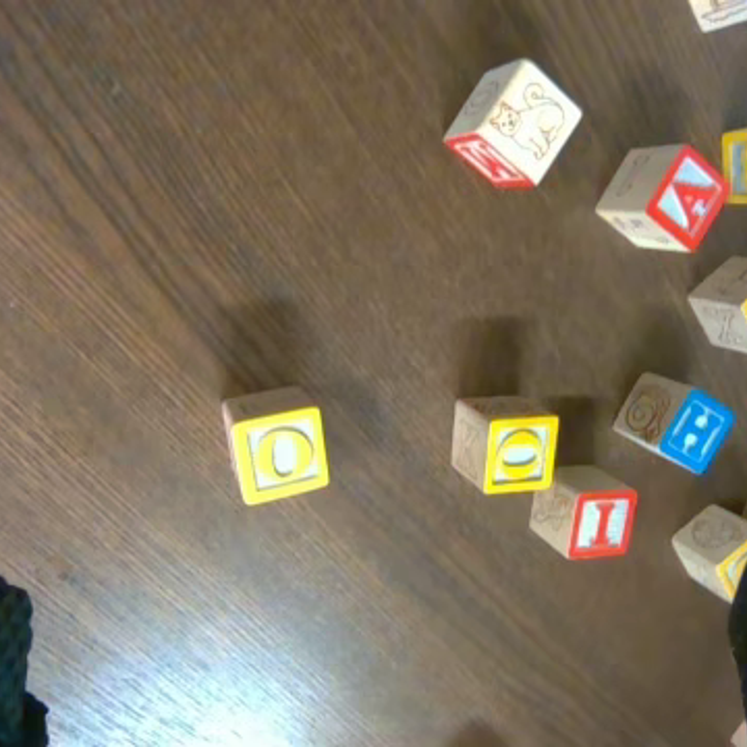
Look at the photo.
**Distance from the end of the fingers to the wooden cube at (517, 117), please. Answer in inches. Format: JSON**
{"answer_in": 7.4}

